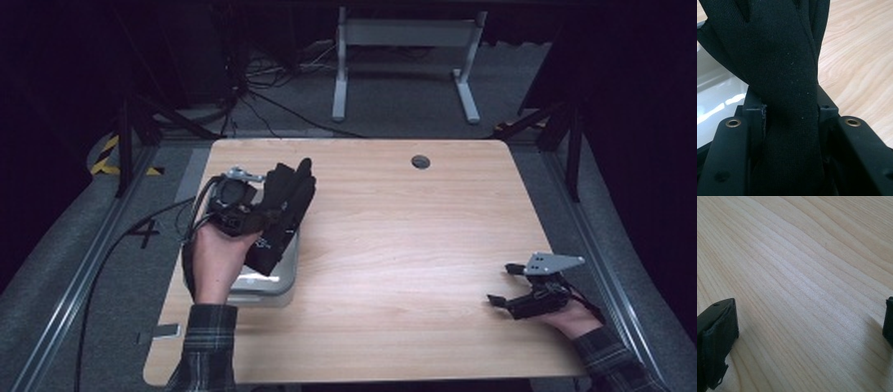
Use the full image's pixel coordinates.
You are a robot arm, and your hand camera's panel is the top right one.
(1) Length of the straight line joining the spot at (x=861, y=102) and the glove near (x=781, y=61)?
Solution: ~25.2 cm
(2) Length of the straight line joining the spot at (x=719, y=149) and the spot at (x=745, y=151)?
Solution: ~0.9 cm
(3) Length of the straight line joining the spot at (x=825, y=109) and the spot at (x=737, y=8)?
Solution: ~6.1 cm
